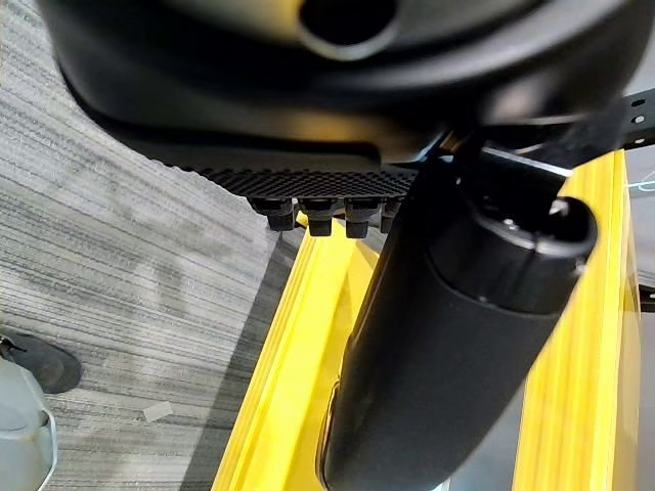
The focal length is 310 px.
### How long would a straight line from pixel (108, 330) to pixel (588, 374) be? Answer in inches. A rough figure will do. Write numbers in words.
twenty-five inches

### How far does pixel (67, 222) lie from the point of view of this shot? Answer in inches. A rough figure will do. Write numbers in words.
eighteen inches

### What is the Euclidean distance between pixel (282, 189) and pixel (355, 457)? Answer in inches. A rough figure will do. Write numbers in words.
three inches

### Distance of pixel (588, 374) from the lens? Answer in inches. A rough figure will do. Write numbers in words.
ten inches

### How much distance separates the camera from pixel (355, 457)? Answer in inches. A rough figure will do. Write numbers in words.
four inches

